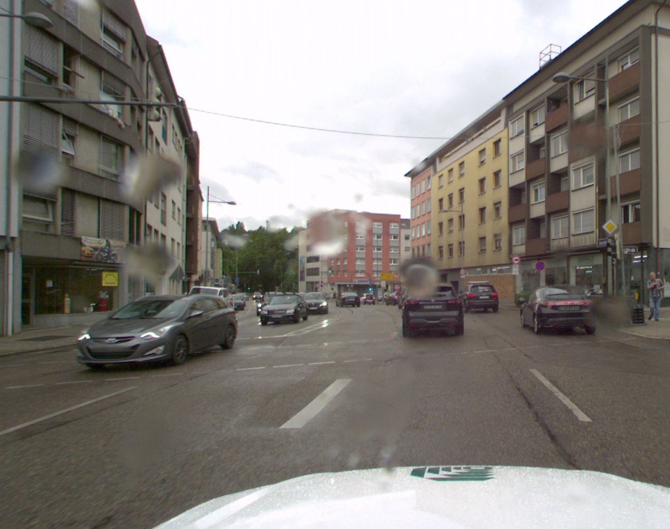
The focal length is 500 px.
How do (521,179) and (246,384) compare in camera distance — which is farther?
(521,179)

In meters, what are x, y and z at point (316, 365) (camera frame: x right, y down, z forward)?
(-0.24, 1.96, 10.08)

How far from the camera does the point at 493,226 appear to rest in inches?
1685

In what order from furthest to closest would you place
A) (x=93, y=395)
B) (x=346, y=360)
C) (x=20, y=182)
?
1. (x=20, y=182)
2. (x=346, y=360)
3. (x=93, y=395)

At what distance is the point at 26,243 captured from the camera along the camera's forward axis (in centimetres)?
2107

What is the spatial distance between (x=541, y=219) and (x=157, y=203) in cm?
2738

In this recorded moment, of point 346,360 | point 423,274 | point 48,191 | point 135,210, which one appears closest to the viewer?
point 346,360

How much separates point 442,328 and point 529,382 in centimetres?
672

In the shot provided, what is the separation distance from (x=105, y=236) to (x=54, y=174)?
3.96 m

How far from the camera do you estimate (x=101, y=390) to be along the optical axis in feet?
28.5

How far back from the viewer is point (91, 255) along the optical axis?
2428cm

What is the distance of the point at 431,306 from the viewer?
45.1ft

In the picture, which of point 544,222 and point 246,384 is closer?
point 246,384

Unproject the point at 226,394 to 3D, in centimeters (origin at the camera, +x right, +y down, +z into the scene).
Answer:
(-145, 186, 773)

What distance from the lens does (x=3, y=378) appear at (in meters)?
10.7

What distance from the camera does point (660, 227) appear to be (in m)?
23.8

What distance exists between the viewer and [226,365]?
10.6 m

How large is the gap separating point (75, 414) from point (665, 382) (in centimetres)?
787

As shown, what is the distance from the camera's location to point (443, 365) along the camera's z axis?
9.05 m

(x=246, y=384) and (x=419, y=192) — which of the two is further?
(x=419, y=192)

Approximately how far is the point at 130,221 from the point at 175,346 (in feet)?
63.4

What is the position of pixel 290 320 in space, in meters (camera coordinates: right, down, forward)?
(-1.78, 2.65, 24.64)

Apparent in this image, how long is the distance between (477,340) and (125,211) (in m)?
20.0
